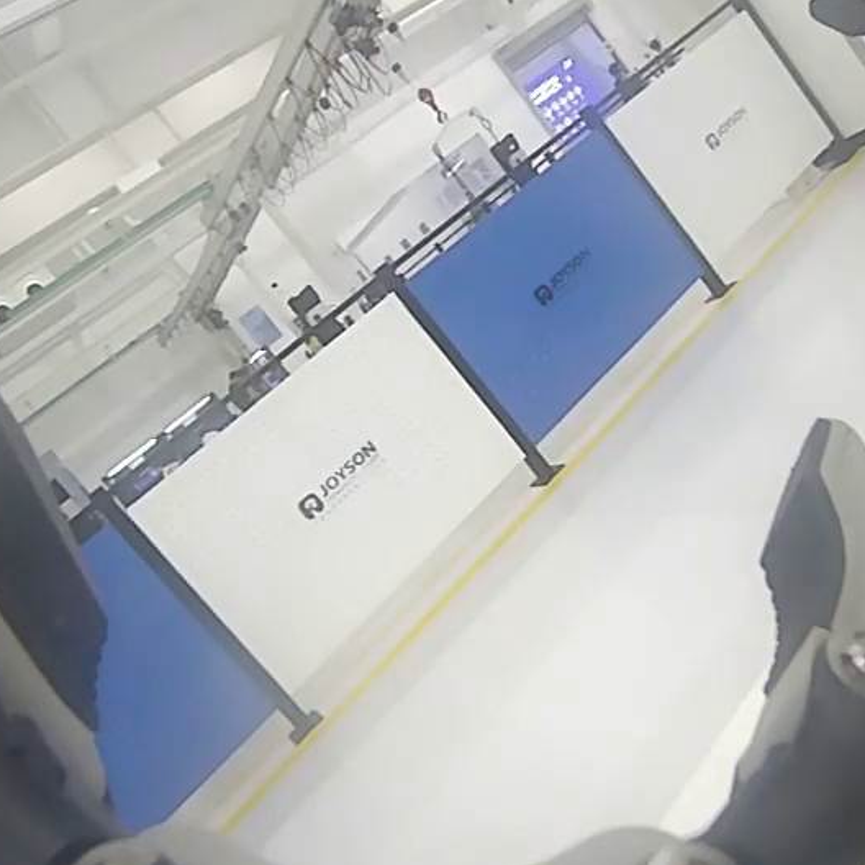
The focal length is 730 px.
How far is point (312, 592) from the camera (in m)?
2.604
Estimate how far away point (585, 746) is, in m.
1.582
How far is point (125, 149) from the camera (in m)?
4.361
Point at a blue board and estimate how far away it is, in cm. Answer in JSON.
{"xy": [575, 266], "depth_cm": 301.6}
